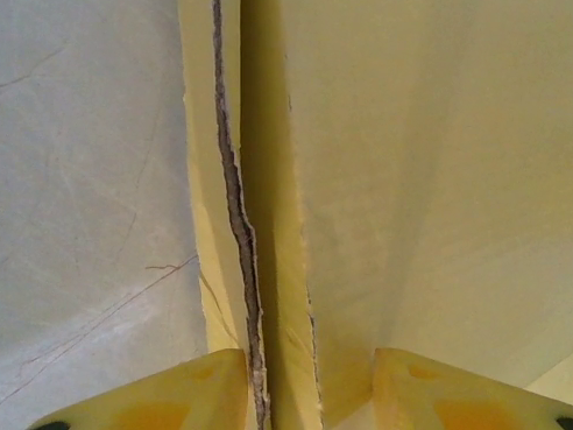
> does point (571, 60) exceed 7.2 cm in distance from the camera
yep
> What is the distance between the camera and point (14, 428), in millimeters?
Close to 105 mm.
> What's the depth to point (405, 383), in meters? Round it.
Roughly 0.07 m from the viewpoint.
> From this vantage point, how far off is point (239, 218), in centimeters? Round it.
About 9 cm.
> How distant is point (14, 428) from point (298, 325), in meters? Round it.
It comes to 0.07 m.
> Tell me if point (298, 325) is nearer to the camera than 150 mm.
yep
